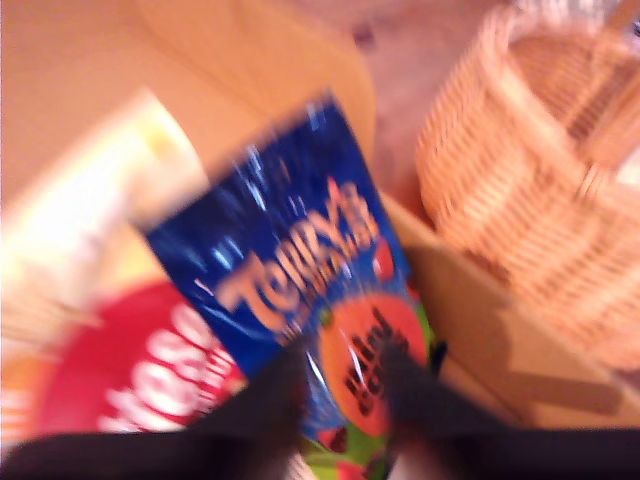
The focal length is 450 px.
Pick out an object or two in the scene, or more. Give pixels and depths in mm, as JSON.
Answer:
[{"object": "woven basket", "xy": [519, 199], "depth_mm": 233}]

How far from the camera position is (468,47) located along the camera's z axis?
21.05 inches

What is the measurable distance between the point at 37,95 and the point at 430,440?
27.4 cm

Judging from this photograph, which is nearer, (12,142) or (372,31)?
(12,142)

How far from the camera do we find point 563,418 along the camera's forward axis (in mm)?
234

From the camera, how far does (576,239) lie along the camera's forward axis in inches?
8.75

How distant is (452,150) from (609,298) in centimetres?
11.5

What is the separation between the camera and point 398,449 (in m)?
0.10

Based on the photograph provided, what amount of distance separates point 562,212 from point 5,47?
1.036 ft

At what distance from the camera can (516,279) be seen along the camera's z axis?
0.803ft

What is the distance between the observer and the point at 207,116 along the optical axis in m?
0.27

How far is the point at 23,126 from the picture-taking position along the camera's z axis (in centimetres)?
23.4

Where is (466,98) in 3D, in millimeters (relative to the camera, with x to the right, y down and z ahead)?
(80, -84, 259)

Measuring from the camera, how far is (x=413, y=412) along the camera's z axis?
86 mm

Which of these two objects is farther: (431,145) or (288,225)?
(431,145)

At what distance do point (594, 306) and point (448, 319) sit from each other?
0.243 ft

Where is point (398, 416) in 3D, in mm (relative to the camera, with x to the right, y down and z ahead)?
(15, 36, 96)

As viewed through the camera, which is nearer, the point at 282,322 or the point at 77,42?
the point at 282,322
